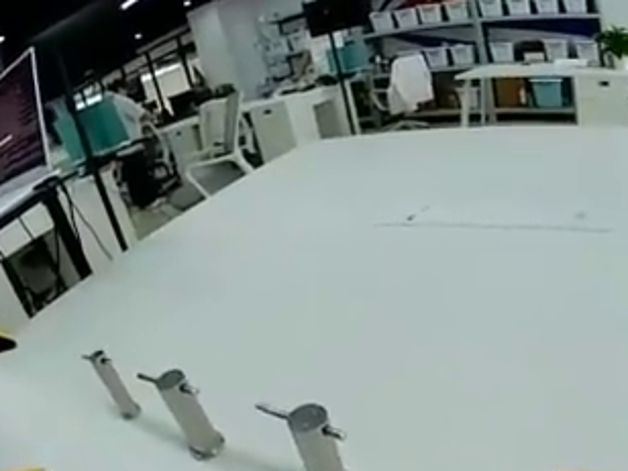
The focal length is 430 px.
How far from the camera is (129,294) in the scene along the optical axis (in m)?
0.53

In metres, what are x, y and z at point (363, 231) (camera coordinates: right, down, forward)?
(0.063, -0.006, 0.542)

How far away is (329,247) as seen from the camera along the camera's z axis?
20.52 inches

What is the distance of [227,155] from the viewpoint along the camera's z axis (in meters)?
2.33

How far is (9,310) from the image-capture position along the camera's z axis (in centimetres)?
158.8

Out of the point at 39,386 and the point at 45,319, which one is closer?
the point at 39,386

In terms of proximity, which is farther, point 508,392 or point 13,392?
point 13,392

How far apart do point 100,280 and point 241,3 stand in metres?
6.53

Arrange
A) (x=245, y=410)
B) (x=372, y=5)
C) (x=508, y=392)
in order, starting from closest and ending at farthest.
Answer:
1. (x=508, y=392)
2. (x=245, y=410)
3. (x=372, y=5)

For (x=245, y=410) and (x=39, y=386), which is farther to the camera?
(x=39, y=386)

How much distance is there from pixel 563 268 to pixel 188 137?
13.273 feet

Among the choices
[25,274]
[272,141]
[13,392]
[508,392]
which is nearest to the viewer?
[508,392]

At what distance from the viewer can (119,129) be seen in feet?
5.88

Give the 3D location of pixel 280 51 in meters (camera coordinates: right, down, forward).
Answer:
(-0.445, -2.717, 5.953)

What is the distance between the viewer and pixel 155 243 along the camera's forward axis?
0.71 metres

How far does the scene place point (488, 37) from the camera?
15.125 ft

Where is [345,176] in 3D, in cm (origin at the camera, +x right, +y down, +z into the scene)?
(6.0, -11.2, 81.0)

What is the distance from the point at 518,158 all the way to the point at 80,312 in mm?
751

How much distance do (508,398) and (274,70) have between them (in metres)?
6.42

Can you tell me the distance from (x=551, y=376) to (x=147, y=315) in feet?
1.36

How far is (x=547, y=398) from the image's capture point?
0.23 metres

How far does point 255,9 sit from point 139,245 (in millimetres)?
6263

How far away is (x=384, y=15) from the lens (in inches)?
207.07
